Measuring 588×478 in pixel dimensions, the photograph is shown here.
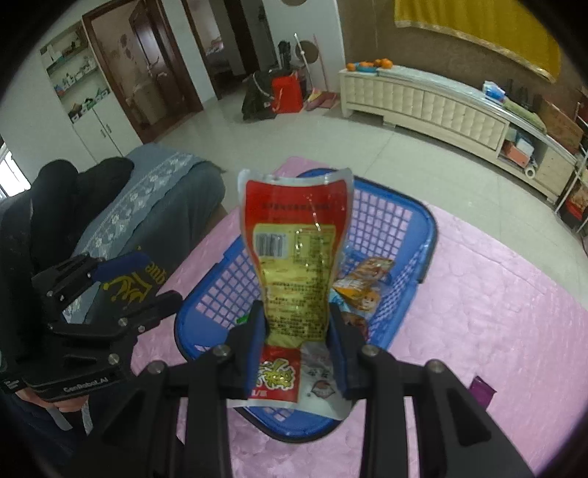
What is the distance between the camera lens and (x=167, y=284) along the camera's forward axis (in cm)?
36.4

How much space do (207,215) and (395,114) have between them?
1273mm

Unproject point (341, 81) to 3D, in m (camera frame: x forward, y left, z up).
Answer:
(1.153, -0.304, 1.105)

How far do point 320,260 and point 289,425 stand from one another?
127 mm

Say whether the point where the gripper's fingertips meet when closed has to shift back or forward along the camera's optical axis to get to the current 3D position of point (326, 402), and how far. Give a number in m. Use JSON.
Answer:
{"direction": "back", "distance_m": 0.036}

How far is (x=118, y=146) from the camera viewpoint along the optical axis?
148.1cm

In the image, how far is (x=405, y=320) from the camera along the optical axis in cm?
26.6

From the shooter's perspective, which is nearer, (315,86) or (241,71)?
(315,86)

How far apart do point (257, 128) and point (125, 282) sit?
1457 millimetres

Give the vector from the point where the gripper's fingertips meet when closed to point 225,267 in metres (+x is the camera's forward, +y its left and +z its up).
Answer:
(0.092, 0.072, 0.019)

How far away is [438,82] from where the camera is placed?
0.796m

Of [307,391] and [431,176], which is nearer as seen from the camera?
[307,391]

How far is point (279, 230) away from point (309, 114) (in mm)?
1728

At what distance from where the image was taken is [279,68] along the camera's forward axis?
1.404 metres

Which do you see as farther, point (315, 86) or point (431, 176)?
point (315, 86)

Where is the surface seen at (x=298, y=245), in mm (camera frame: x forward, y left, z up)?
(113, -2, 3)

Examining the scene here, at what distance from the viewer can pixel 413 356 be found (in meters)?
0.238

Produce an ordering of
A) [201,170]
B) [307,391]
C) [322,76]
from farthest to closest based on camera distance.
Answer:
[322,76] > [201,170] > [307,391]

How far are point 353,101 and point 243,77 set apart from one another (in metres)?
2.469

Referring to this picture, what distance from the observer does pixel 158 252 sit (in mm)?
554

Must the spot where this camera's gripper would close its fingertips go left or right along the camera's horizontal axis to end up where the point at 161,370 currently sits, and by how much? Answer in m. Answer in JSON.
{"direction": "left", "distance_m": 0.049}

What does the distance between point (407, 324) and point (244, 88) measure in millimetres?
3118

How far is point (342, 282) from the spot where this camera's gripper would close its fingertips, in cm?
16.2

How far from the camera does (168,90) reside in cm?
200.2

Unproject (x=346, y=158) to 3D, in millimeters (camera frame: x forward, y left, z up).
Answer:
(1129, -279, 498)

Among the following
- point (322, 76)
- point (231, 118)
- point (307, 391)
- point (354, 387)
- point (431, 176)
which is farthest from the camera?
point (231, 118)

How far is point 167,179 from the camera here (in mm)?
579
